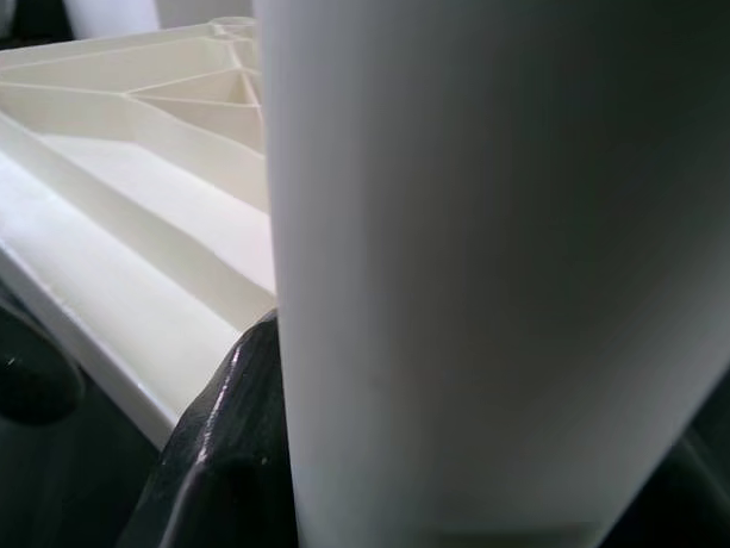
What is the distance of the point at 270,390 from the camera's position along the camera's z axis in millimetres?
62

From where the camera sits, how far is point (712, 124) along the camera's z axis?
4.3cm

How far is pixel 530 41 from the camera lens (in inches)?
1.61

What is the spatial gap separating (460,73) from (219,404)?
46 mm

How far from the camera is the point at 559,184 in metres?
0.04

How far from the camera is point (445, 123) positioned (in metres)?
0.05

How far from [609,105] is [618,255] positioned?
1.5 cm

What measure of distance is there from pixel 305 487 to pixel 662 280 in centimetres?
4.7

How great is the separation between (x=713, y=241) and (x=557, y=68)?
0.03 m

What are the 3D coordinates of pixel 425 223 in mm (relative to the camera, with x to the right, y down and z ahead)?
(6, -5, 50)

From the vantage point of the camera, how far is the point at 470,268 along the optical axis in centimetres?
5.0

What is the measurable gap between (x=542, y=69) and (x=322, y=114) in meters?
0.02

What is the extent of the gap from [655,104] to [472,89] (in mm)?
16

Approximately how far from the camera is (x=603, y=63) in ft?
0.13

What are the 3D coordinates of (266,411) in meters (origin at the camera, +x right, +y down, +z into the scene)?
(-0.012, 0.017, 0.060)

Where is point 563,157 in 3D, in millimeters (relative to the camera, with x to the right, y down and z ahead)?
(18, -11, 44)

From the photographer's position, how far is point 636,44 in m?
0.04

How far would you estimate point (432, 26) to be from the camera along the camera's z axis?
4.3 cm
